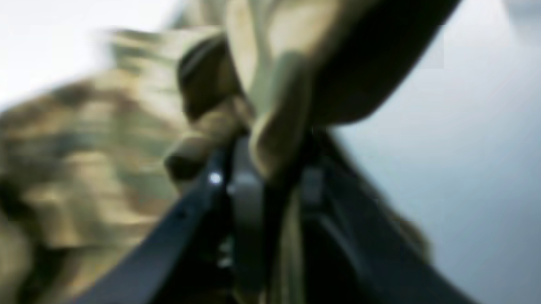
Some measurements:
the surface at (407, 275) distance from viewpoint (inches): 2.5
lens-to-surface at (52, 79) distance (inches): 11.4
the surface at (420, 270) z distance from camera (inches): 2.6
the surface at (529, 27) behind the surface at (359, 270) (depth) (inches): 4.6
